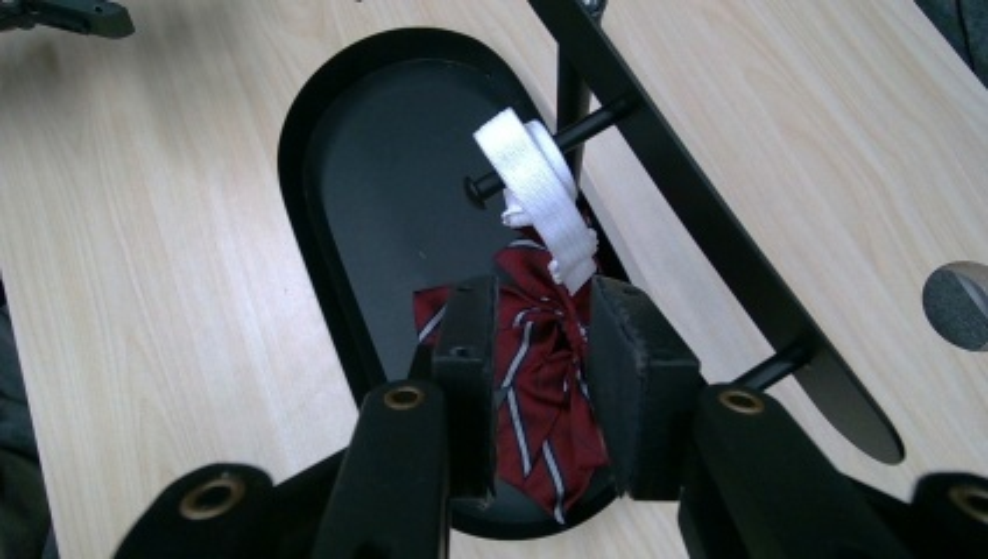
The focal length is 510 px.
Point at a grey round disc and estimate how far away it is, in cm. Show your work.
Location: (961, 306)
Opposite edges: (955, 262), (955, 345)
Span in pixels = 345 - 262 = 83 px
Real span: about 4.7 cm
Depth = focal length * real span / span in pixels = 510 * 4.7 / 83 = 28.9 cm
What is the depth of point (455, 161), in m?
0.315
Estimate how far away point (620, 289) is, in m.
0.095
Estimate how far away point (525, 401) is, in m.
0.273
